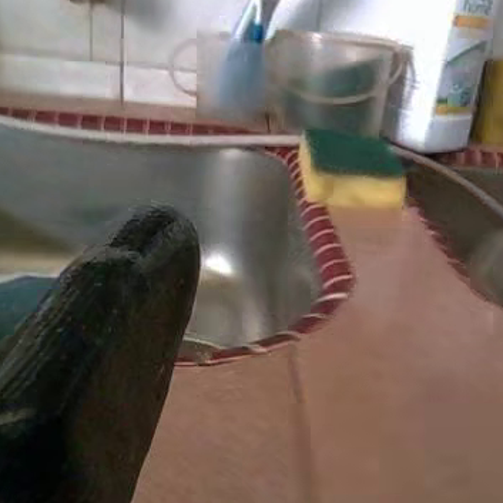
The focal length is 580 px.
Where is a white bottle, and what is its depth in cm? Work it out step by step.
Position in the image: (426, 113)
Opposite edges: (418, 17), (492, 33)
Apparent size = √((492 − 418)² + (33 − 17)²) = 76 px
Real size ≈ 7.1 cm
Depth = focal length × real size / apparent size = 580 × 7.1 / 76 = 54.2 cm
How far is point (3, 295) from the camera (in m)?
0.38
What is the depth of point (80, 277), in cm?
7.2
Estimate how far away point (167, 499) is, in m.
0.16
